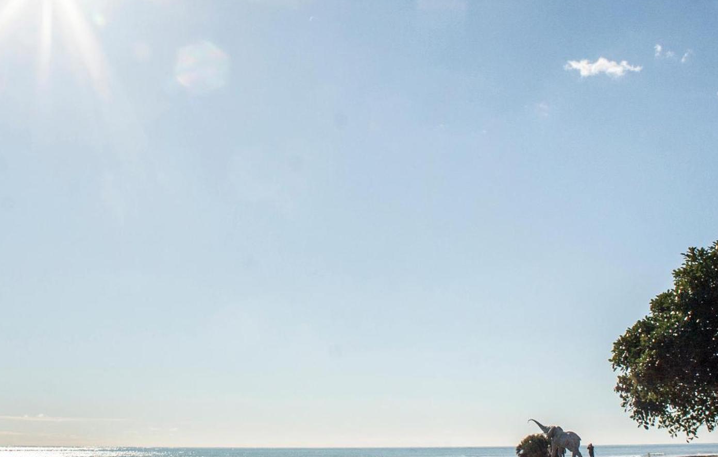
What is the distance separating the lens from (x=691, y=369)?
66.0 ft

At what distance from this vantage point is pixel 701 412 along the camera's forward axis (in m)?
20.8

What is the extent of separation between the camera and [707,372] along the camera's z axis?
66.0 ft

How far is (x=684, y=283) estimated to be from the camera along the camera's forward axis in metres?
20.9

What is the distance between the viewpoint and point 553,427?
7183 centimetres

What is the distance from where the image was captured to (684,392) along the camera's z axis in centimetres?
2072

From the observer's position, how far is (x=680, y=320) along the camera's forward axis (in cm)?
2025

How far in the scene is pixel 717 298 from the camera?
20.4m
